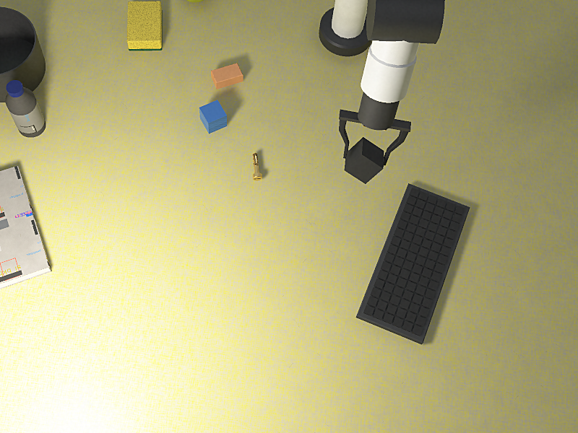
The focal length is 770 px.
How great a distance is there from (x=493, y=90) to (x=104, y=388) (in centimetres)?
100.6

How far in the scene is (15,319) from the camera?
1393mm

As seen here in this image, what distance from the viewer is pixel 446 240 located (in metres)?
1.493

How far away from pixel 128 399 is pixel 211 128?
0.557 m

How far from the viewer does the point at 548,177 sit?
1585mm

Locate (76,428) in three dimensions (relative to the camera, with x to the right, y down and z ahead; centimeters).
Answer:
(-36.2, 36.2, 132.0)

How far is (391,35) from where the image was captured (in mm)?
1105

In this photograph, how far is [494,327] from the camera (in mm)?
1443

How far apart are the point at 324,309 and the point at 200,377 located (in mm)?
257

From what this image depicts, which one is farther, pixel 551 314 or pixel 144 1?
pixel 144 1

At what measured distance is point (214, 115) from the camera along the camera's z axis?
155.0cm

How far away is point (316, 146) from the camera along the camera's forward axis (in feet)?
5.194

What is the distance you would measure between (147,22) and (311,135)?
42.9 centimetres

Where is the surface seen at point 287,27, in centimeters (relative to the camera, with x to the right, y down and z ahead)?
(-0.2, -41.8, 170.6)

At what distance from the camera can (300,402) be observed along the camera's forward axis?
4.469 ft

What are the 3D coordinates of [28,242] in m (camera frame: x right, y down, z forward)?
(-0.482, 0.049, 1.432)

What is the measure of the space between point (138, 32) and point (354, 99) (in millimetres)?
478

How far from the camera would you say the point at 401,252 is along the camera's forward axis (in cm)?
147.6

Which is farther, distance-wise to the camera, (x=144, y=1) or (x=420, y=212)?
(x=144, y=1)

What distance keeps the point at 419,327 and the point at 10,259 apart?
2.489 ft
